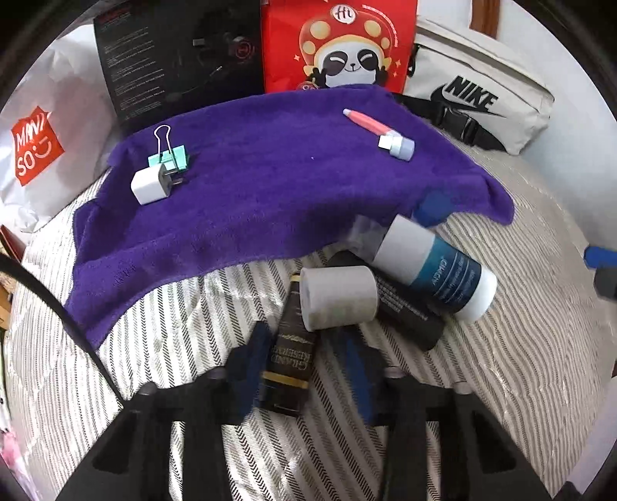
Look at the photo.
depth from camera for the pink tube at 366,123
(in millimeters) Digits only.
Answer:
234
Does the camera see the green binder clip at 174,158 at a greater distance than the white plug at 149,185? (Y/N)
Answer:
Y
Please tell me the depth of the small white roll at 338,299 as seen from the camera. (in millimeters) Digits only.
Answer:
101
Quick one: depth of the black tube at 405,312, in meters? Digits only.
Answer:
0.121
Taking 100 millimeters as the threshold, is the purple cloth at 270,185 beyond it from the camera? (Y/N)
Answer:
Y
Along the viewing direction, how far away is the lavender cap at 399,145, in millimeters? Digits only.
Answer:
193
